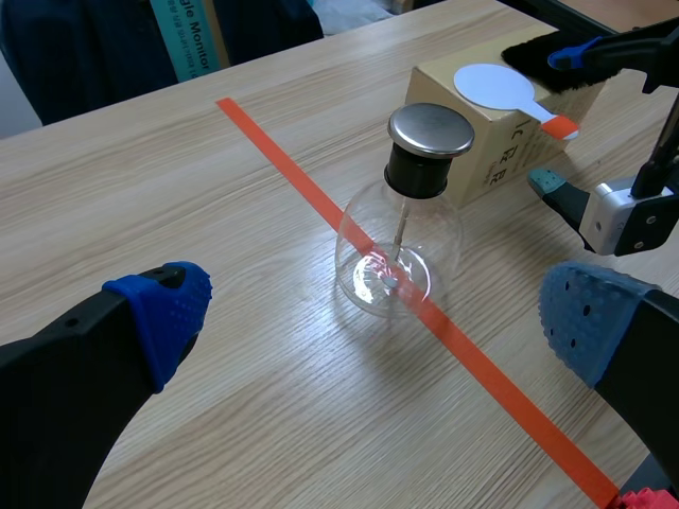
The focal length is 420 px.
the flask at pixel (402, 227) behind the metal cap at pixel (432, 129) (depth) - 3.9cm.
camera-to-point at (411, 24) distance - 63.4cm.
lens-to-point at (173, 155) distance - 43.9cm.
the point at (202, 123) camera distance - 47.3cm.
greater camera distance (the point at (233, 75), the point at (178, 390)) - The point at (233, 75).
